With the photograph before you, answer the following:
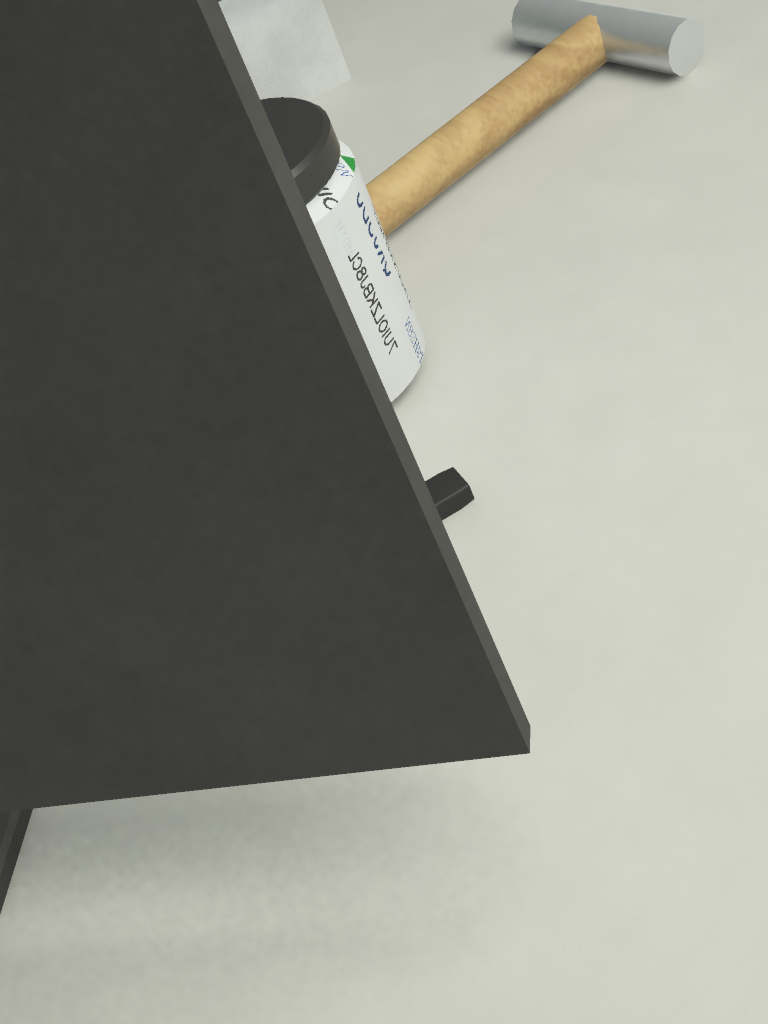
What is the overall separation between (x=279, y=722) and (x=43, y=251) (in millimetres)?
138

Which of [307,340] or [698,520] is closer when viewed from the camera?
[307,340]

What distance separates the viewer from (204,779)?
342 millimetres

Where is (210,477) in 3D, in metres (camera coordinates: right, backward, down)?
(-0.034, -0.262, -0.007)

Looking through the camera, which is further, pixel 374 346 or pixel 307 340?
pixel 374 346

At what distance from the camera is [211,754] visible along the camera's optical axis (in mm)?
334

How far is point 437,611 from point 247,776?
8.5 centimetres

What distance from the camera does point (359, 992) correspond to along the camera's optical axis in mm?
372

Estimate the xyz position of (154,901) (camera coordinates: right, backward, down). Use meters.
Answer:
(-0.072, -0.416, 0.122)

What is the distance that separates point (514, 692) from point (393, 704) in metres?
0.03

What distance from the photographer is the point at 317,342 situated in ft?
0.77

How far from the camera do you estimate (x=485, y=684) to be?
0.30 meters

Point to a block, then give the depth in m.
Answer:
[287, 46], 0.744 m

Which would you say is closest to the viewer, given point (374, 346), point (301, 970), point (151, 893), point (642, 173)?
point (301, 970)

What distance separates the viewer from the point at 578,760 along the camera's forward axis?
40.1 cm

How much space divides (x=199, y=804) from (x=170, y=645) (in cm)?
15.0

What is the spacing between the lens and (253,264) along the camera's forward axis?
0.22m

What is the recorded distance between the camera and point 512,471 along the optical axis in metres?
0.50
